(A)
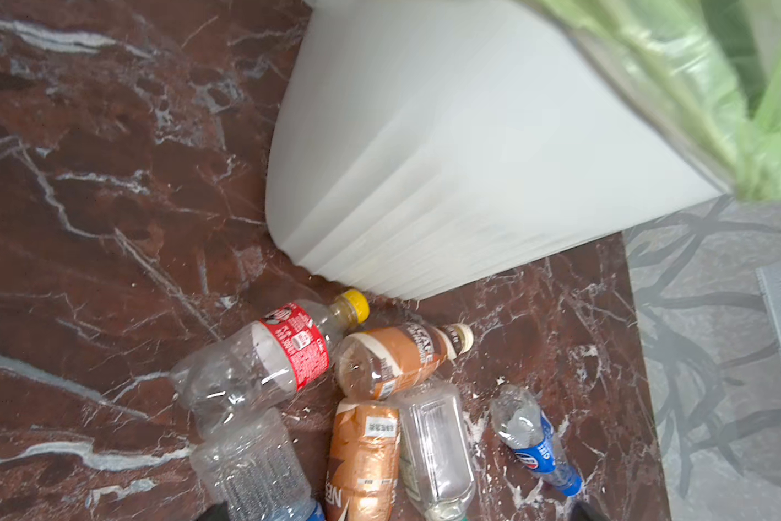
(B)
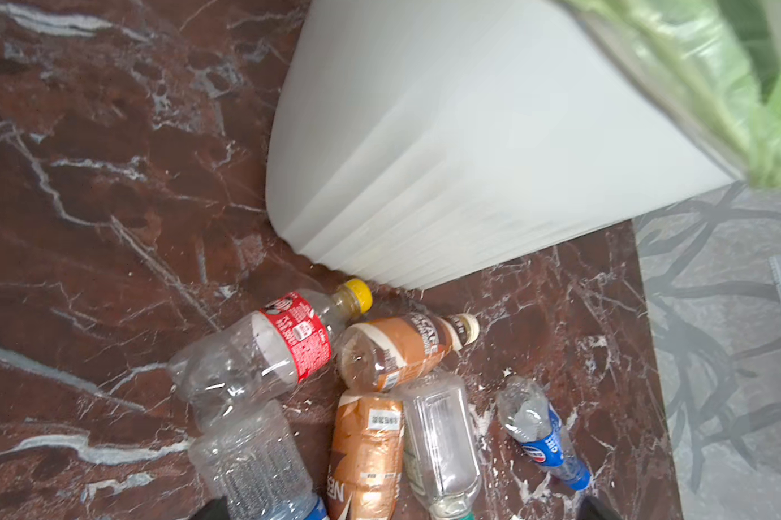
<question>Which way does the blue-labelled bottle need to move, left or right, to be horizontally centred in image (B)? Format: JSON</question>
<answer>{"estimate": "left"}</answer>
